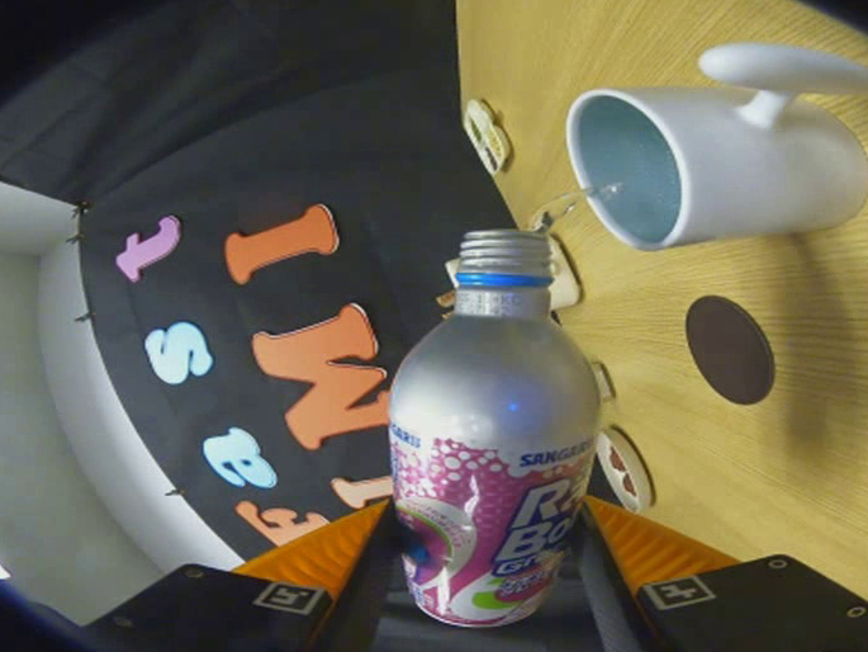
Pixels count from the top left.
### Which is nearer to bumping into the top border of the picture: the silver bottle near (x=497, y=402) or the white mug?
the white mug

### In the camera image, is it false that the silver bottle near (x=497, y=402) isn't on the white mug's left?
yes

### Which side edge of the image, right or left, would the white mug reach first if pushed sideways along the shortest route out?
right

